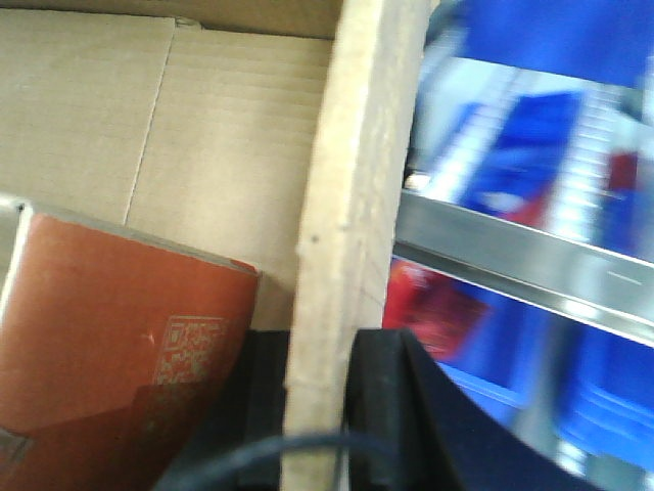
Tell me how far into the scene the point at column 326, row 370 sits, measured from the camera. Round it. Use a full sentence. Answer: The depth at the point at column 326, row 370 is 8 centimetres.
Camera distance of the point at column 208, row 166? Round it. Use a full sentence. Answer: The distance between the camera and the point at column 208, row 166 comes out to 29 centimetres.
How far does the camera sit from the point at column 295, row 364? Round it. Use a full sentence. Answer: The point at column 295, row 364 appears at a camera distance of 7 centimetres.
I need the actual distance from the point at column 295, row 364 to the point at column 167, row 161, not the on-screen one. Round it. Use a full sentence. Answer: The point at column 167, row 161 lies at a distance from the point at column 295, row 364 of about 24 centimetres.
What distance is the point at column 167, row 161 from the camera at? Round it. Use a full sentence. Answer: The depth of the point at column 167, row 161 is 29 centimetres.
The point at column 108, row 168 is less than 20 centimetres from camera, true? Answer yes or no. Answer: no
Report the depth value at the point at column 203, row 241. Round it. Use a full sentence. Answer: The z-distance from the camera to the point at column 203, row 241 is 27 centimetres.
